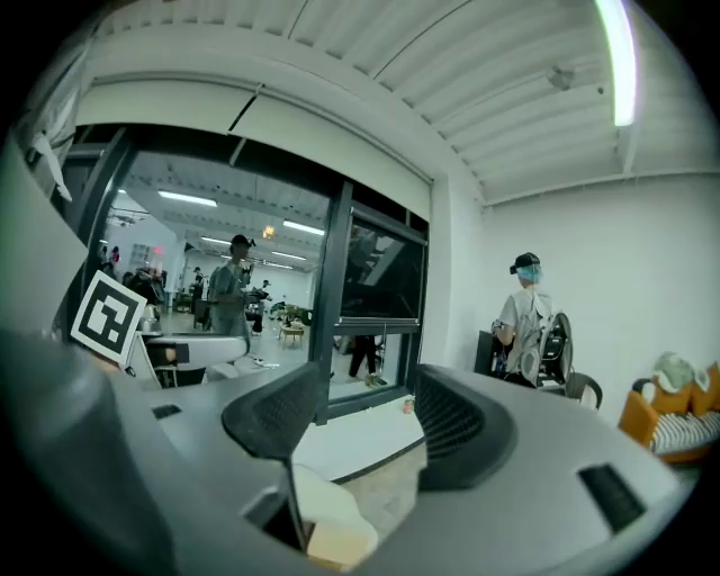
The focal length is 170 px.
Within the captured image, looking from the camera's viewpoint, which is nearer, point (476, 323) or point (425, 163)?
point (425, 163)

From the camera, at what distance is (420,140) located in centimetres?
114.3

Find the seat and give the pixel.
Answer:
(321, 494)

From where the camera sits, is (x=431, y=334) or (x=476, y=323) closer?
(x=431, y=334)

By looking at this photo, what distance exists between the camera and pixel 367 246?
121.7 centimetres

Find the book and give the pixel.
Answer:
(336, 542)

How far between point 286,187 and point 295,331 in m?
2.907

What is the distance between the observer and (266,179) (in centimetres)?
209.5

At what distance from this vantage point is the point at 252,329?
13.440ft

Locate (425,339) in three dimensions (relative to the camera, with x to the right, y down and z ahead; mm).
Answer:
(529, 490, 1424)

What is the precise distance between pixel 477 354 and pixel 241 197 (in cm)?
436.3

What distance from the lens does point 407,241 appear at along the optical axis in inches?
57.43

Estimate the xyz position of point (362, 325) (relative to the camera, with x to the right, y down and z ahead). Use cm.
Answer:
(-2.4, 28.7, 114.9)

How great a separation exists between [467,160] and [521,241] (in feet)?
3.760

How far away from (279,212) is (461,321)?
137.35 inches

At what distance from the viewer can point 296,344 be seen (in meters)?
3.949

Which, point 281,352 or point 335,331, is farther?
point 281,352

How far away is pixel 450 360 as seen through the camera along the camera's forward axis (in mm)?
1304

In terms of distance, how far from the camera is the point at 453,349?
4.371 feet
